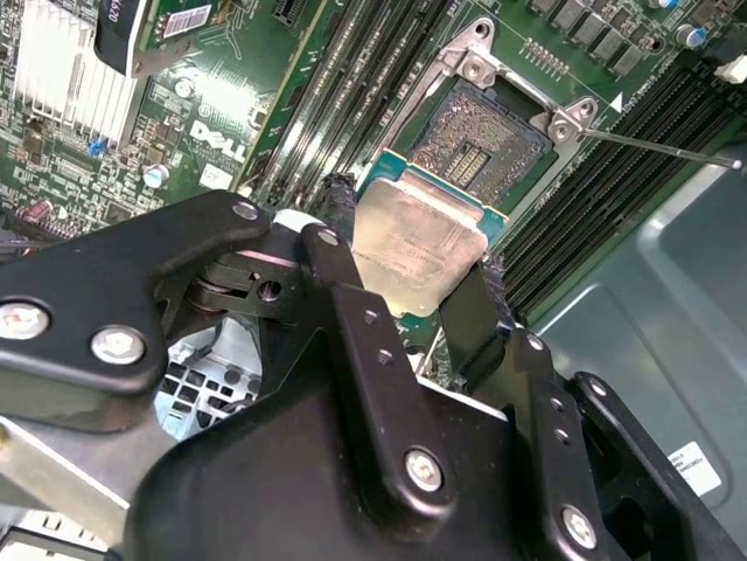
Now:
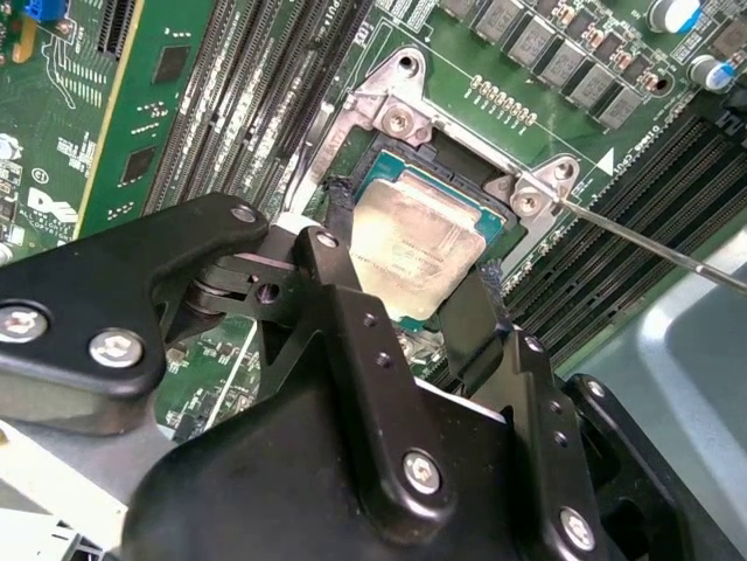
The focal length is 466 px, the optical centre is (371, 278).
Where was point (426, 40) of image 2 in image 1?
[495, 12]
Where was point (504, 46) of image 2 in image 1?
[549, 16]
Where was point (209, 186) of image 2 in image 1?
[331, 118]
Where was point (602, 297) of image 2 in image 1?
[612, 208]
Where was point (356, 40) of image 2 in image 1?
[448, 12]
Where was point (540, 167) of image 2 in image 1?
[570, 106]
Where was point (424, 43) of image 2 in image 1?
[494, 14]
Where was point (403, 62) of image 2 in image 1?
[478, 28]
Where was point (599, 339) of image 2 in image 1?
[609, 246]
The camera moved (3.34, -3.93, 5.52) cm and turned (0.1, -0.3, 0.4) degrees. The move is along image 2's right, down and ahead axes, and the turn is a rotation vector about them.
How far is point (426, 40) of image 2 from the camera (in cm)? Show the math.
Match in image 1: (495, 12)
Lens distortion: small
Without the rotation = (495, 12) rotated by (-0.1, 0.3, -0.4) degrees = (496, 12)
Shift in x = 496 - 426 = 70 px
Pixels from centre = 496 - 371 = 125 px
Depth = (focal length * move right - pixels from centre * move ahead) / shift = (466 * 3.34 - 125 * 5.52) / 70 = (1556.44 - 690) / 70 = 866.44 / 70 = 12.4 cm
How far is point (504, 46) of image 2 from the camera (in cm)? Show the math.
Match in image 1: (549, 16)
Lens distortion: small
Without the rotation = (549, 16) rotated by (-0.1, 0.3, -0.4) degrees = (550, 15)
Shift in x = 550 - 504 = 46 px
Pixels from centre = 550 - 371 = 179 px
Depth = (focal length * move right - pixels from centre * move ahead) / shift = (466 * 3.34 - 179 * 5.52) / 46 = (1556.44 - 988.08) / 46 = 568.36 / 46 = 12.4 cm
